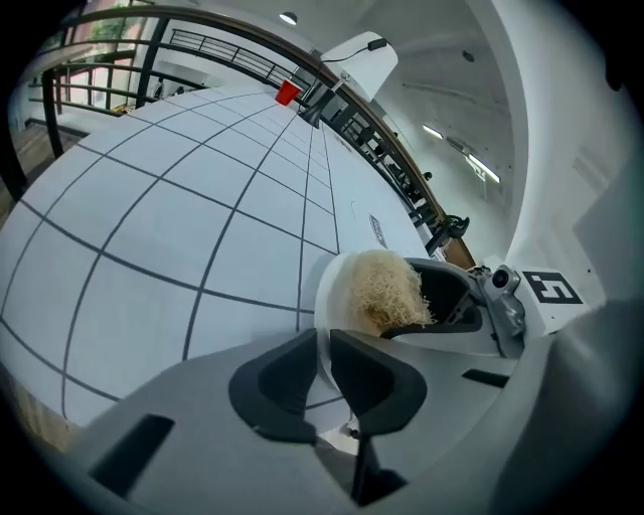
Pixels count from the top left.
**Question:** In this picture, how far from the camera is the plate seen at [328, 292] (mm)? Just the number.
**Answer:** 130

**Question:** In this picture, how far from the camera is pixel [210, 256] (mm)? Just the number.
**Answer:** 83

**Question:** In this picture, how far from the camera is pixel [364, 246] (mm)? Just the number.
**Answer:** 230

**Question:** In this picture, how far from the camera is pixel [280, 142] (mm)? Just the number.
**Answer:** 213

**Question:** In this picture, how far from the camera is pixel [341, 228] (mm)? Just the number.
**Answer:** 207

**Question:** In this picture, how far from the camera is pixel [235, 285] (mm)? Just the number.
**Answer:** 87

